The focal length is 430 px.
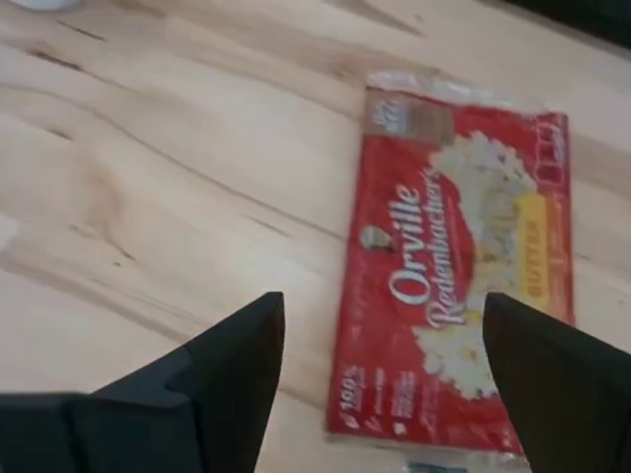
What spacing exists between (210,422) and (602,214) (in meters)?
0.19

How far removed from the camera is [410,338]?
166mm

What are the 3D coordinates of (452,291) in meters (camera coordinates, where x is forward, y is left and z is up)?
(0.173, -0.057, -0.023)

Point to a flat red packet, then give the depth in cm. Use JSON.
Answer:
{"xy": [459, 250], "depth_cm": 17.7}

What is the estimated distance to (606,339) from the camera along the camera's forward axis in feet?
0.53

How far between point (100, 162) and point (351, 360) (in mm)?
144

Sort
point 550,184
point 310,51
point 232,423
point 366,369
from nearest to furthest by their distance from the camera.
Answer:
1. point 232,423
2. point 366,369
3. point 550,184
4. point 310,51

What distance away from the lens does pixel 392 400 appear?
0.16 meters

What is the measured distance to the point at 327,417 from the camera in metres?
0.16

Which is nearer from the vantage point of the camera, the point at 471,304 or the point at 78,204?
the point at 471,304

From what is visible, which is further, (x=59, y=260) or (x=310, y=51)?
(x=310, y=51)

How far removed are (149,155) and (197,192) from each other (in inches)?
1.20

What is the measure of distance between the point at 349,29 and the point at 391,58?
0.091 feet

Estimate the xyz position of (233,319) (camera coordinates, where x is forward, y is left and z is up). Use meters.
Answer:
(0.088, 0.017, -0.017)

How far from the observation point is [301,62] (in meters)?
0.21

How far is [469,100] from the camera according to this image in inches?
7.88

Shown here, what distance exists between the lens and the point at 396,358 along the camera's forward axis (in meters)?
0.16

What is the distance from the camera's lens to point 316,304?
0.17 m
